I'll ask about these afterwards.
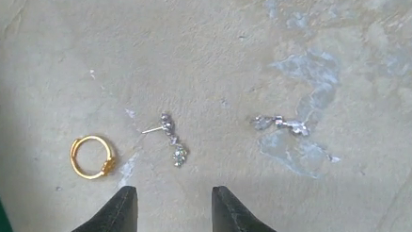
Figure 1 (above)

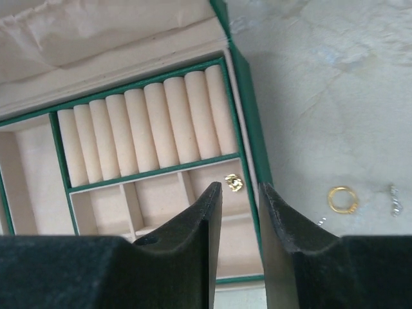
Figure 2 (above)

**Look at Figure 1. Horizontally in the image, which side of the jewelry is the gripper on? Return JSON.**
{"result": "right"}

